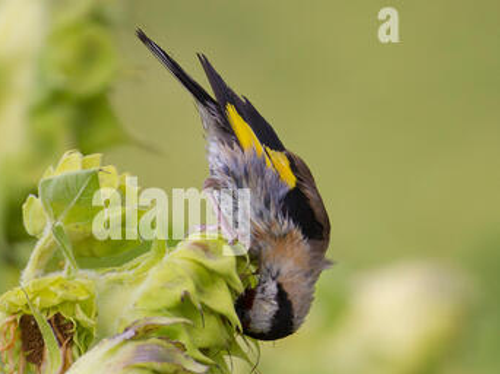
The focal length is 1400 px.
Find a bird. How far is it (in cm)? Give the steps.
Pixel: (271, 203)
Opposite edges: (203, 54), (303, 320)
Size in pixels = √((303 − 203)² + (320 − 54)²) = 284 px
Actual size ≈ 10.3 cm
Depth = focal length × actual size / size in pixels = 1400 × 10.3 / 284 = 50.8 cm
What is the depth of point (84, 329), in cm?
37.1
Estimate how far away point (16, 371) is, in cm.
38.0
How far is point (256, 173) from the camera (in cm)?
54.2
